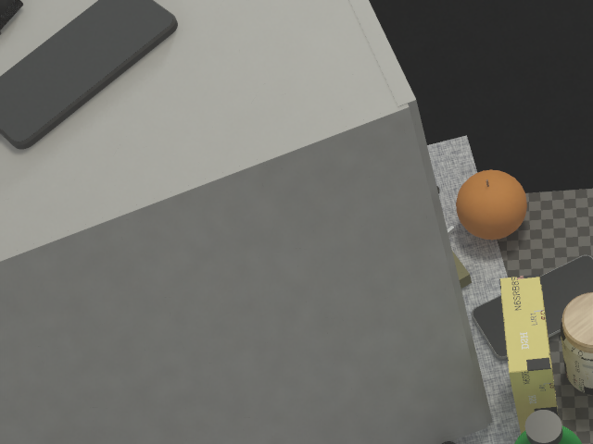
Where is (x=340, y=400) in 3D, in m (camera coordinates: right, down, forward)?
(0.040, 0.164, 1.083)

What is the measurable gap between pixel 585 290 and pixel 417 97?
1.659ft

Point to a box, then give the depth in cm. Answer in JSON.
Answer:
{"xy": [527, 346], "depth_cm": 105.8}

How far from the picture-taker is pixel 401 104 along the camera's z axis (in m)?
0.80

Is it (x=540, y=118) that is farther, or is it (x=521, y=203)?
(x=540, y=118)

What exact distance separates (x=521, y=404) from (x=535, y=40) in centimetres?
62.9

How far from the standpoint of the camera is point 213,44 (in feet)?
2.89

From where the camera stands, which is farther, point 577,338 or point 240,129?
point 577,338

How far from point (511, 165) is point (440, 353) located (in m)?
0.78

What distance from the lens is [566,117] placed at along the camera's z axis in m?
1.69

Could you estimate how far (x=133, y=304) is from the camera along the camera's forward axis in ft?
2.91

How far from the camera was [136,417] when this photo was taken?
39.75 inches

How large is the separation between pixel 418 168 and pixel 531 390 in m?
0.32

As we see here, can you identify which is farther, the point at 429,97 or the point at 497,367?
the point at 429,97

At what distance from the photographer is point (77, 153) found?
850 millimetres

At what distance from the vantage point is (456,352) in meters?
1.07

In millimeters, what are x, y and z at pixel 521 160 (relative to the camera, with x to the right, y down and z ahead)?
(337, -92, 1776)

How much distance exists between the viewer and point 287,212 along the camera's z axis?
2.797ft
